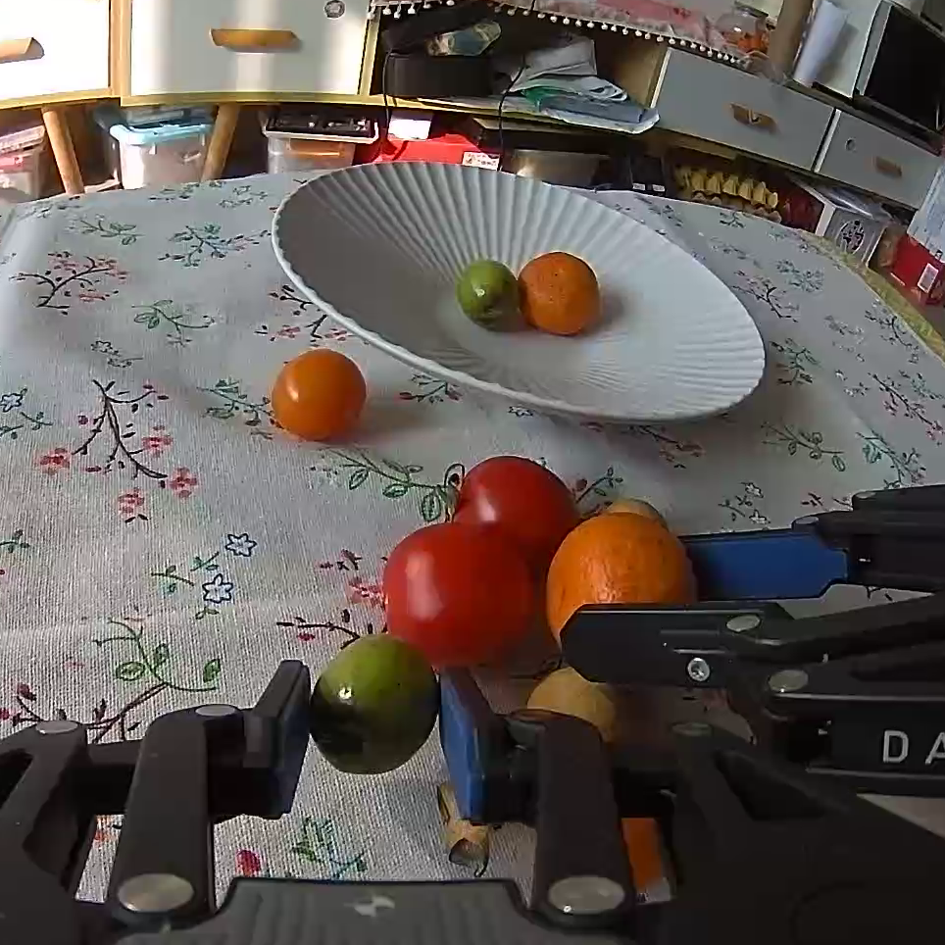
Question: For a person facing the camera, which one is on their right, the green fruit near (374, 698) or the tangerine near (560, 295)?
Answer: The green fruit

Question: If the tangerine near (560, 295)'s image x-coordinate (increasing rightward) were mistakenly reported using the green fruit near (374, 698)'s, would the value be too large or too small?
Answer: Too small

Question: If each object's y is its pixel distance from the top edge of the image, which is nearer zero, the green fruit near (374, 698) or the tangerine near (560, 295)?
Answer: The tangerine

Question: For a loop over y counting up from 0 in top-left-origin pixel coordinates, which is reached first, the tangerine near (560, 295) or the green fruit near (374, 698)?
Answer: The tangerine

